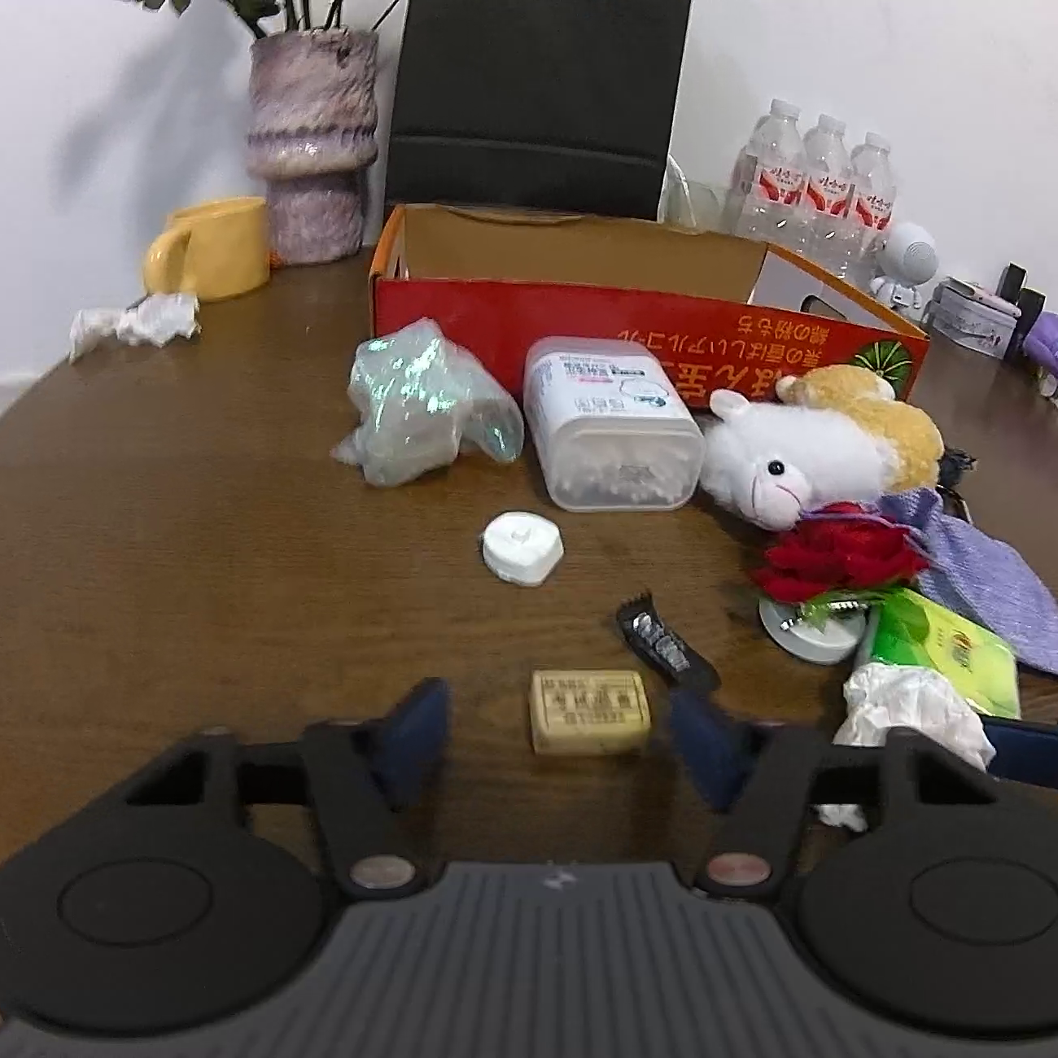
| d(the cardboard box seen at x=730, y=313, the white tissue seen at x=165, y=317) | 15.0 in |
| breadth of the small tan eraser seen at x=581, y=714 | 1.3 in |
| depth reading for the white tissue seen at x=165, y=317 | 13.8 in |
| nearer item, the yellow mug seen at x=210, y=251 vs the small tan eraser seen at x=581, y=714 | the small tan eraser |
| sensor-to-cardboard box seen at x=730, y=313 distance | 11.2 in |
